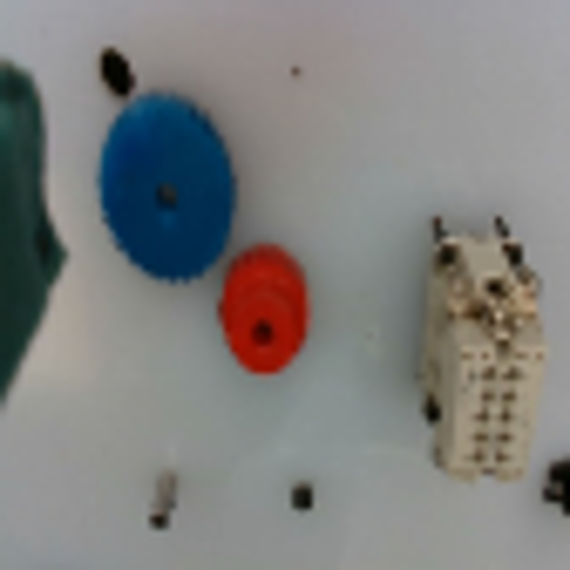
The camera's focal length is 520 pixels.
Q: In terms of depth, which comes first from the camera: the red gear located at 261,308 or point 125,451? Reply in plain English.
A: That's the red gear located at 261,308.
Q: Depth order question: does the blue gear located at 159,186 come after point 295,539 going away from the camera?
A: No.
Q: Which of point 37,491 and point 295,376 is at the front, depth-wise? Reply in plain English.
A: Point 295,376 sits closer.
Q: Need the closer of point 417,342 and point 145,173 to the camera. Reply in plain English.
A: Point 145,173 is nearer the lens.
